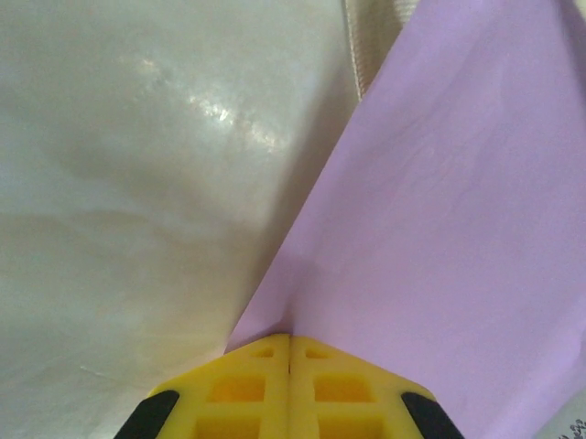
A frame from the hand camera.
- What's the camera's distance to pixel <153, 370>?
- 0.081 meters
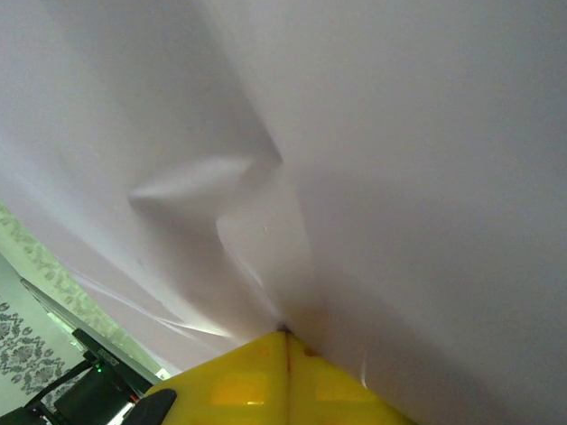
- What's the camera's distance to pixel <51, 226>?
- 0.167 meters
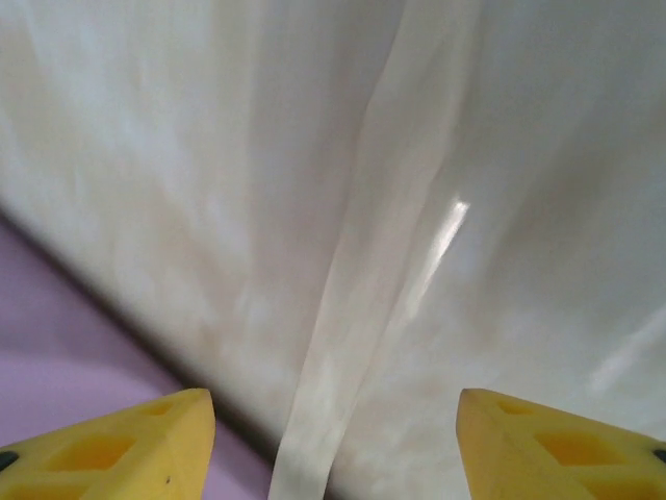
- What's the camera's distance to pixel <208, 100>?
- 0.118 meters
